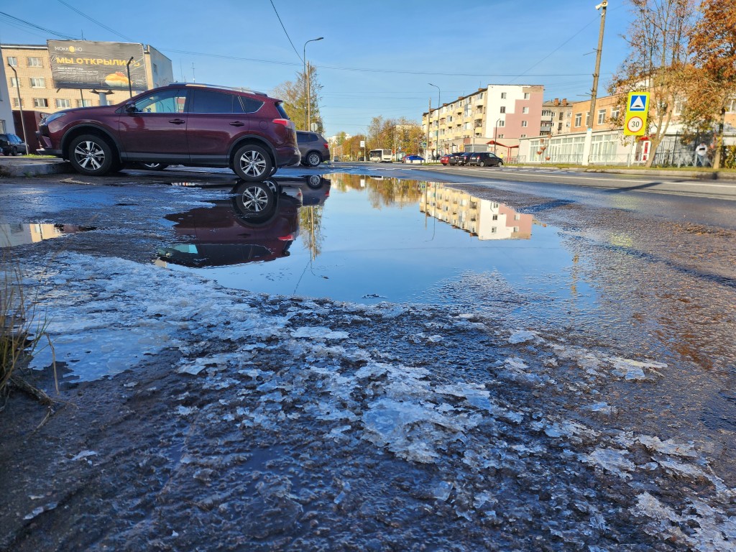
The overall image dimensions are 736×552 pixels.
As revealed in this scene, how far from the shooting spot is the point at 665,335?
238 cm

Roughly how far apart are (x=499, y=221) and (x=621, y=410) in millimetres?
4826

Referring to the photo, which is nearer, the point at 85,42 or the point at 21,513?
the point at 21,513

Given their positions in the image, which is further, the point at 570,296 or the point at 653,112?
the point at 653,112

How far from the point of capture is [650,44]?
1248 inches

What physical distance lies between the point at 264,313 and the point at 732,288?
3243 millimetres

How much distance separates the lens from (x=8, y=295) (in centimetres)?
223

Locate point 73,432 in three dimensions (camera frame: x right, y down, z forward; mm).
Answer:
(-899, 478, 1405)

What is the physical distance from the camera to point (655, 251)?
4.45 metres

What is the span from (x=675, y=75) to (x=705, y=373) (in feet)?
120

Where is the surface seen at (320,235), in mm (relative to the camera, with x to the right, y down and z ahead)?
(-519, -441, 4992)

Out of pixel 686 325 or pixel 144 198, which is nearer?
pixel 686 325

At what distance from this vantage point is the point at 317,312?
2.52 metres

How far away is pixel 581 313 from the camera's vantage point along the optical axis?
105 inches

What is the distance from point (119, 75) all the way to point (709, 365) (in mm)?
61501

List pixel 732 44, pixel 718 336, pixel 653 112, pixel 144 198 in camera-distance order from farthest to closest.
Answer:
pixel 653 112 > pixel 732 44 > pixel 144 198 > pixel 718 336

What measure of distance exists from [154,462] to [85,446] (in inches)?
9.0

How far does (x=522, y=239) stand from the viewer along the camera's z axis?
4.96 m

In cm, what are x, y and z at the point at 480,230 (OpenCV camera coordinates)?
(135, -55, 551)

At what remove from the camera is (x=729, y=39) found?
27375 mm

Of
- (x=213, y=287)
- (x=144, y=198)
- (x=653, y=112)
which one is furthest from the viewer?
(x=653, y=112)

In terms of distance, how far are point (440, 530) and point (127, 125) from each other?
9.65 m

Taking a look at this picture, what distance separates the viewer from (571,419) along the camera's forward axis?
5.16 ft
